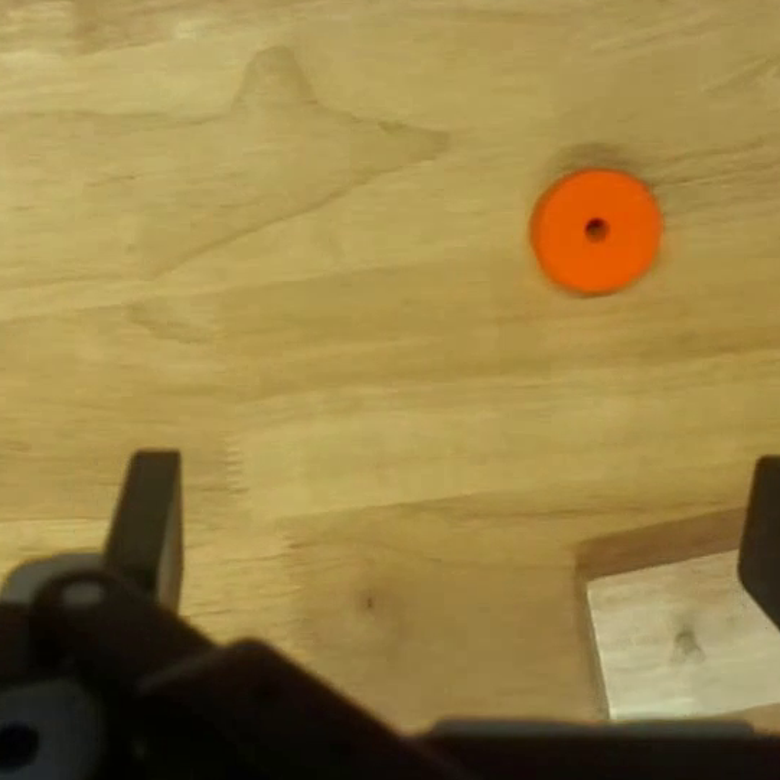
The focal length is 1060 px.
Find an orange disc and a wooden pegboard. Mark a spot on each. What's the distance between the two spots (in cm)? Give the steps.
Orange disc: at (565, 253), depth ≈ 32.5 cm
Wooden pegboard: at (708, 652), depth ≈ 34.7 cm
Gap across the image ≈ 13.9 cm
Depth gap = 34.7 - 32.5 = 2.2 cm
Straight-line distance = √(gap across the image² + depth gap²) = √(13.9² + 2.2²) = 14.1 cm
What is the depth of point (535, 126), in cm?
32.6
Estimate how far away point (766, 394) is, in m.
0.337
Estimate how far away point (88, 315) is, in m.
0.341
